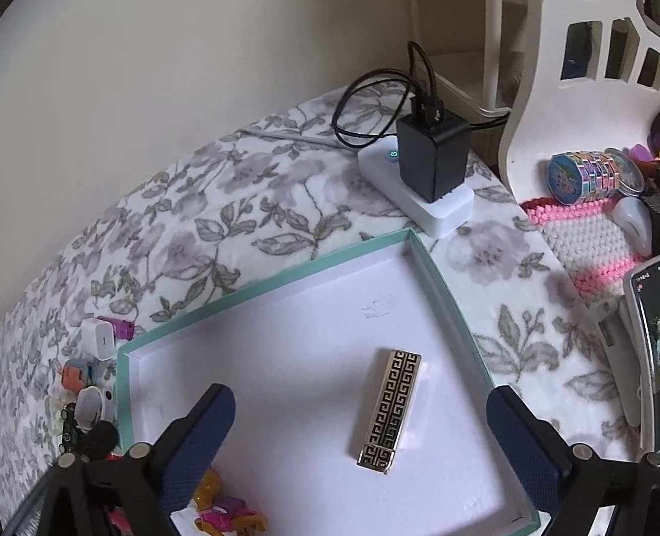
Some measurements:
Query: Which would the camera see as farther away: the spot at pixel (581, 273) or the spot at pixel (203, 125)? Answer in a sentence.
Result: It would be the spot at pixel (203, 125).
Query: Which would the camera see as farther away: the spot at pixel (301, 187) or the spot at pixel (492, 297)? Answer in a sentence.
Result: It would be the spot at pixel (301, 187).
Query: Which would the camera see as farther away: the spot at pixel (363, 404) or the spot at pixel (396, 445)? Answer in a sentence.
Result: It would be the spot at pixel (363, 404).
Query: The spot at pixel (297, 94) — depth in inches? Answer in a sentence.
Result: That's 17.2 inches.
